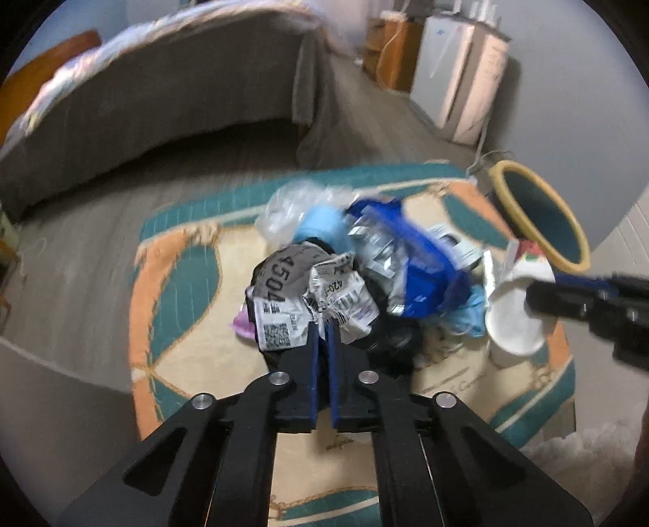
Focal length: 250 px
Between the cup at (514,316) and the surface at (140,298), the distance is 13.0 in.
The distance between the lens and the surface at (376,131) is 34.5 in.
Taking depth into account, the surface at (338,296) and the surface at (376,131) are 36.9 in apart.
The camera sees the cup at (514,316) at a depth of 4.4 in.
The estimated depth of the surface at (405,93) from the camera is 48.5 in.
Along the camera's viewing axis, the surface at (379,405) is 2.6 in out.
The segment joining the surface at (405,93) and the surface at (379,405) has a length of 66.9 in.
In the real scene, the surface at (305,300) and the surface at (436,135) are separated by 43.0 in, point to point.
